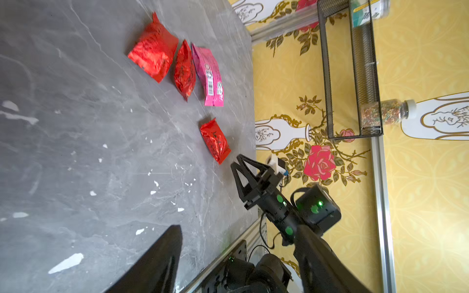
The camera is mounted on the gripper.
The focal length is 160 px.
How far is the pink tea bag at x=206, y=63 from the end effector fingertips? Reply in plain English.
approx 35.0 centimetres
Is the red sachet at x=152, y=54 left or right of the gripper, and by how much? Reply in plain English.
13.0 centimetres left, approximately.
Give the end-effector-frame move to the red tea bag at x=184, y=70, all three parts. Reply in plain English.
Estimate: 9.2 centimetres left, 6.2 centimetres up and 26.1 centimetres forward.
How far is it, along the gripper's heading, from the fingertips to the red sachet at x=152, y=54? Reply in plain English.
About 22.5 centimetres along the axis.
